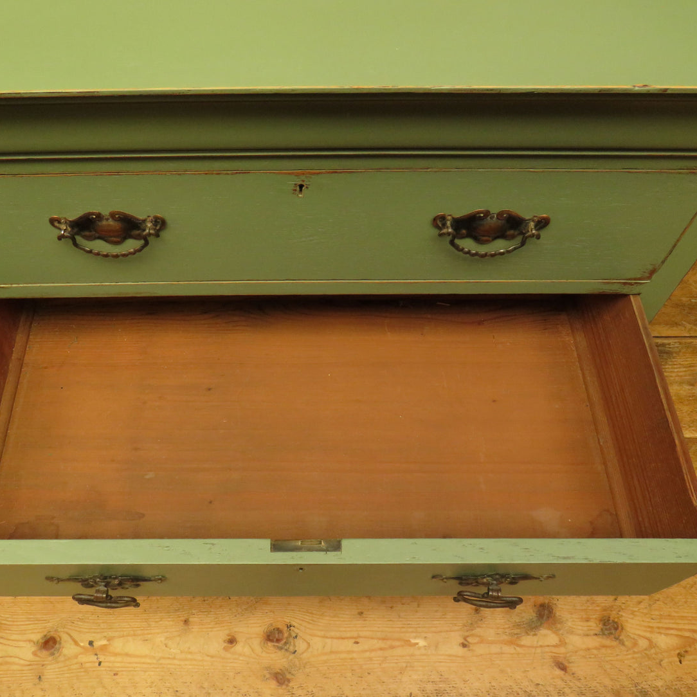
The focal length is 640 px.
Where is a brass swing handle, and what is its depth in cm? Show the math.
Location: (488, 229)
Edge pixels: (438, 229), (547, 226)
Apparent size = √((547 - 438)² + (229 - 226)²) = 109 px
Physical size ≈ 11.5 cm
Depth = focal length × physical size / apparent size = 640 × 11.5 / 109 = 67.5 cm
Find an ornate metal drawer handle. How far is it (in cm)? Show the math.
Location: (492, 589)
Edge pixels: (434, 580), (553, 577)
Apparent size = √((553 - 434)² + (580 - 577)²) = 119 px
Physical size ≈ 11.7 cm
Depth = focal length × physical size / apparent size = 640 × 11.7 / 119 = 62.9 cm
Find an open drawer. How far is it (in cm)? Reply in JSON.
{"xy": [300, 452], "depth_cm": 79.3}
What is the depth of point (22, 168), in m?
0.628
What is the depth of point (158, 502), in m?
0.760
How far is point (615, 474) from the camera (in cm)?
76.5
